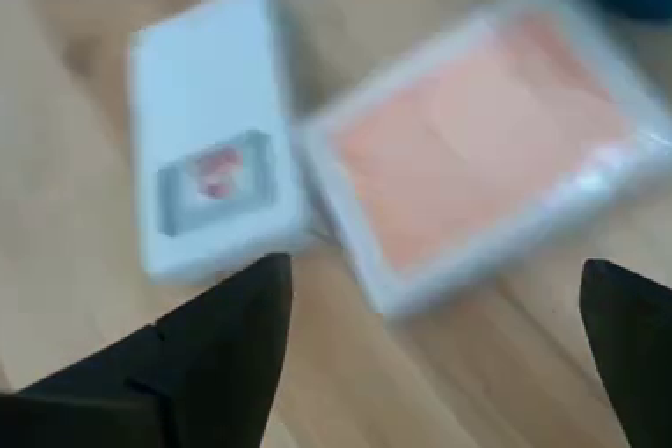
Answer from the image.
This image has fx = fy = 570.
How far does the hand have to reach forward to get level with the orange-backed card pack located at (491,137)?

About 58 mm

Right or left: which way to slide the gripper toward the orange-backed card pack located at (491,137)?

Right

